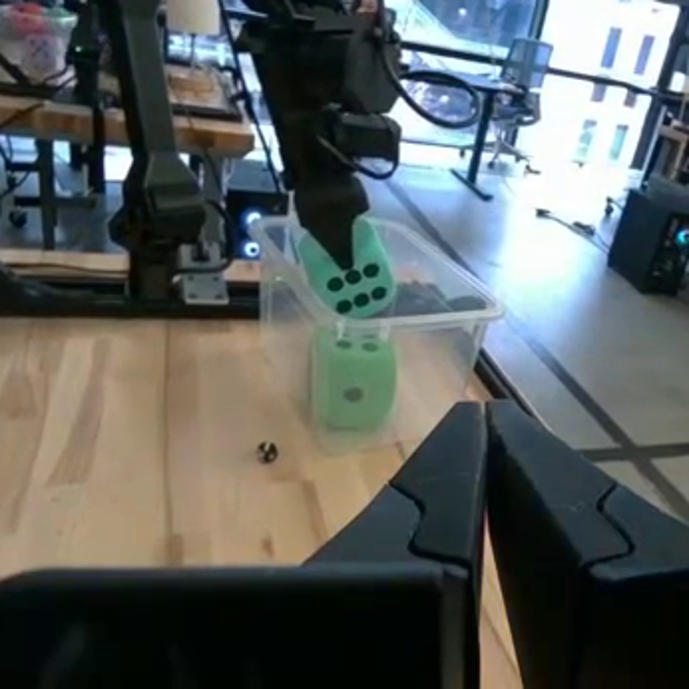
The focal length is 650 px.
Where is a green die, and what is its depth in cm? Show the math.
Position in the image: (351, 361)
Edge pixels: (311, 379), (395, 379)
Size in pixels = 395 − 311 = 84 px
True size ≈ 7.3 cm
Depth = focal length × true size / size in pixels = 650 × 7.3 / 84 = 56.5 cm
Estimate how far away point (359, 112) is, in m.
0.526
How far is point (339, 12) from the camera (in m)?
0.550
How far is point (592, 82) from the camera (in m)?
5.164
